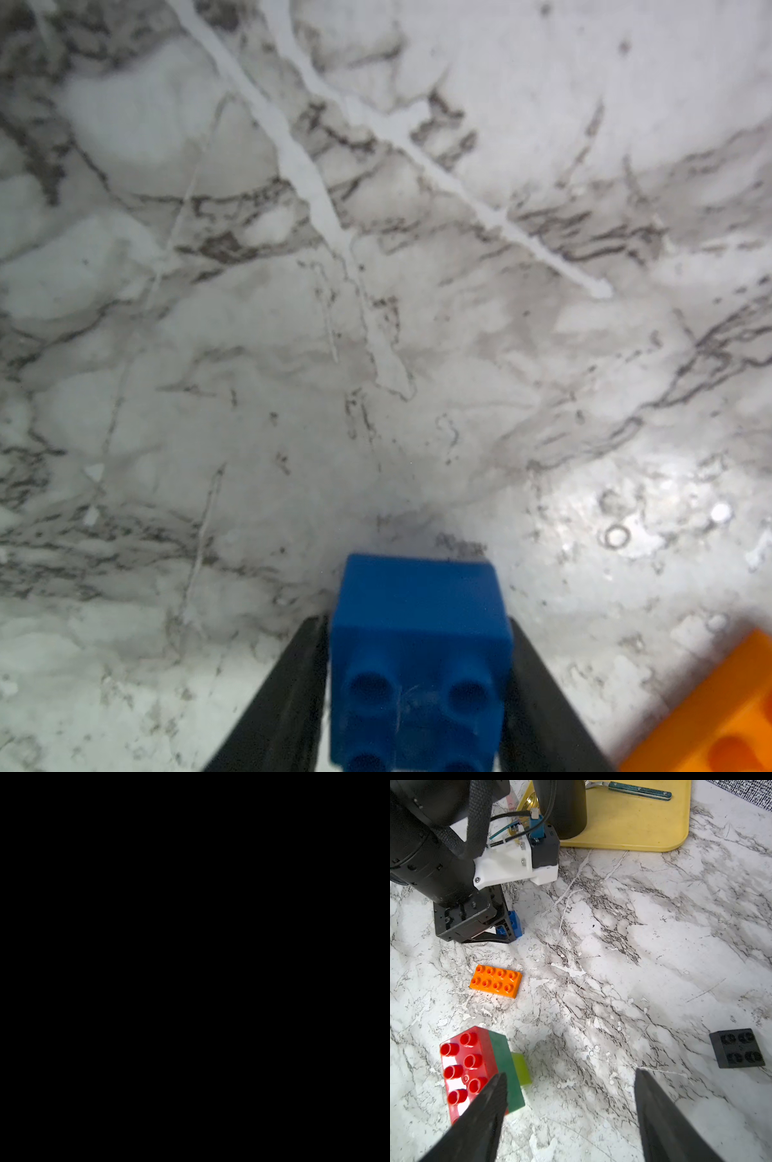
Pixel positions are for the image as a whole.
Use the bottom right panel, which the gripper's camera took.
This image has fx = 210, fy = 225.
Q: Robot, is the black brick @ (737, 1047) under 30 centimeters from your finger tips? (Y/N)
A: Y
